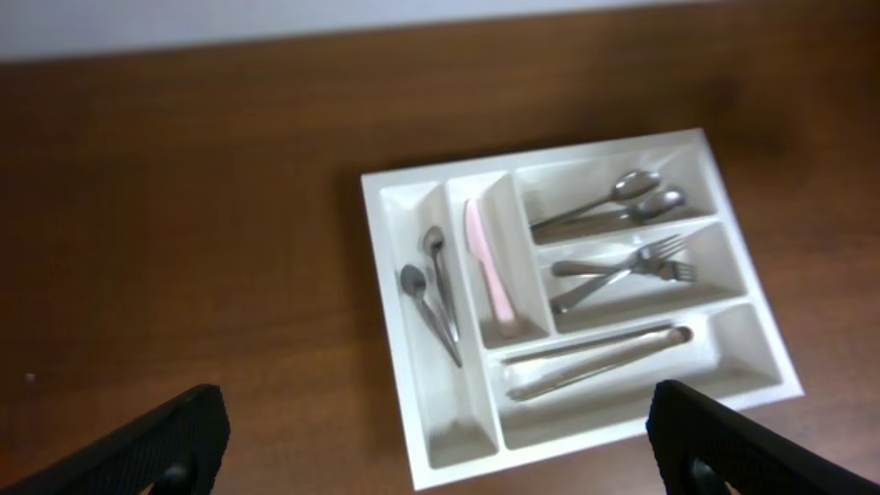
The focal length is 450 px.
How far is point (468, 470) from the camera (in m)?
0.434
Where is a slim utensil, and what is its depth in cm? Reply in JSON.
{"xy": [655, 341], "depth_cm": 53.0}
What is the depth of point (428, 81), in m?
0.600
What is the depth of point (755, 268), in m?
0.577
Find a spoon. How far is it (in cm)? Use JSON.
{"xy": [414, 282], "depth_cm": 51.9}
